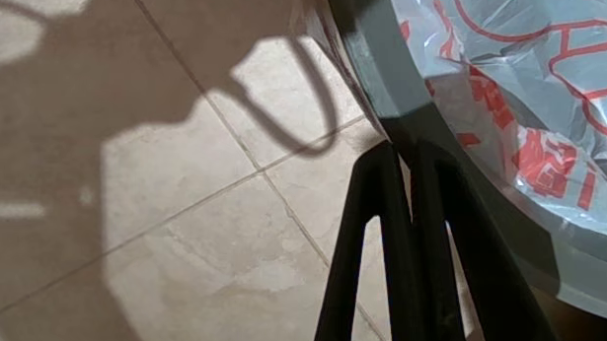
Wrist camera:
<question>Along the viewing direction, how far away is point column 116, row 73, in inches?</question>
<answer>17.3</answer>
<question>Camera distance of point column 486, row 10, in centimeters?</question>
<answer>20.9</answer>
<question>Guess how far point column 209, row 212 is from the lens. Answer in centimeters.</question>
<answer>49.5</answer>
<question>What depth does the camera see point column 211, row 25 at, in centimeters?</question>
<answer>42.7</answer>
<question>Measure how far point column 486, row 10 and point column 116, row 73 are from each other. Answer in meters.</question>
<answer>0.296</answer>
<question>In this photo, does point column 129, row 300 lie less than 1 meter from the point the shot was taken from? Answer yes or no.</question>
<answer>yes</answer>
